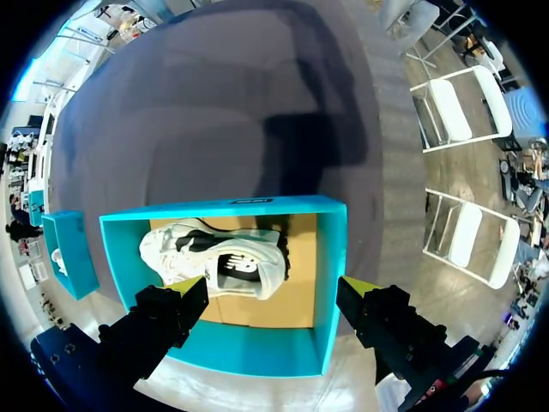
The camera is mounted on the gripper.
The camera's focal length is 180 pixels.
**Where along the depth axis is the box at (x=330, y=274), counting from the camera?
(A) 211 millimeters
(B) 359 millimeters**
(A) 211 millimeters

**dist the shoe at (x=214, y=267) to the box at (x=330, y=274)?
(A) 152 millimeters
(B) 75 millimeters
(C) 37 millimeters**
(A) 152 millimeters

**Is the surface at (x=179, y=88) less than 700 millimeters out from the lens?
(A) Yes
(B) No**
(A) Yes

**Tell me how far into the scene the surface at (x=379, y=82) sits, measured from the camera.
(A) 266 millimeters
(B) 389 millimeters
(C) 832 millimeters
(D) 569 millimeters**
(A) 266 millimeters

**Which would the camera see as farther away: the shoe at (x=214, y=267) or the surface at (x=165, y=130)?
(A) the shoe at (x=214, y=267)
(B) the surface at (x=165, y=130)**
(B) the surface at (x=165, y=130)

